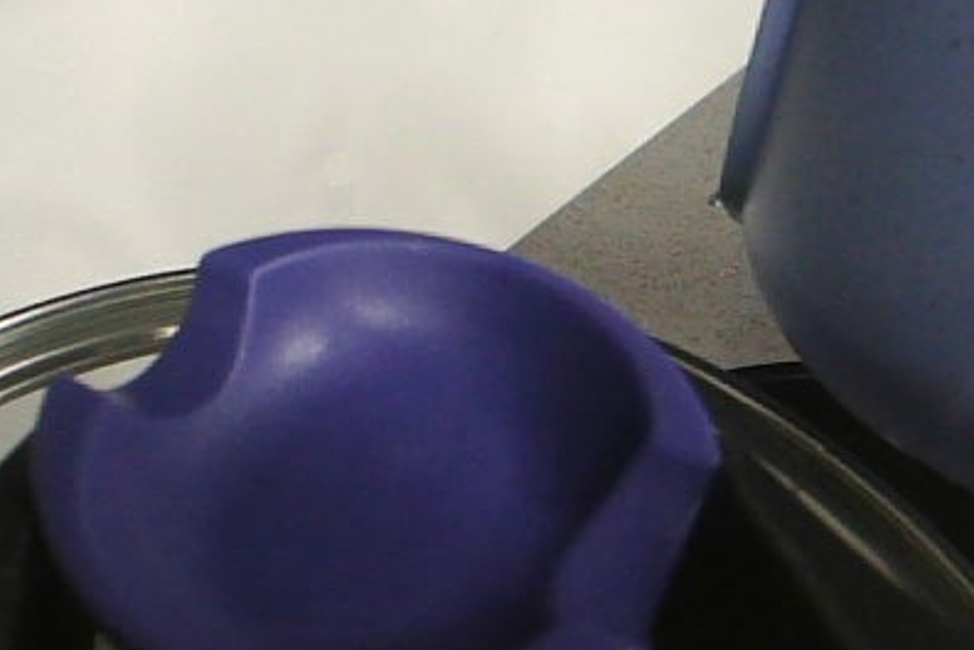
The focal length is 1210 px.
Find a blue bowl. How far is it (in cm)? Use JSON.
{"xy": [384, 510], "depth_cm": 11.2}
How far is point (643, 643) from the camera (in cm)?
9.6
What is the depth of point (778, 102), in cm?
24.8
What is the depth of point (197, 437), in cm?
11.4
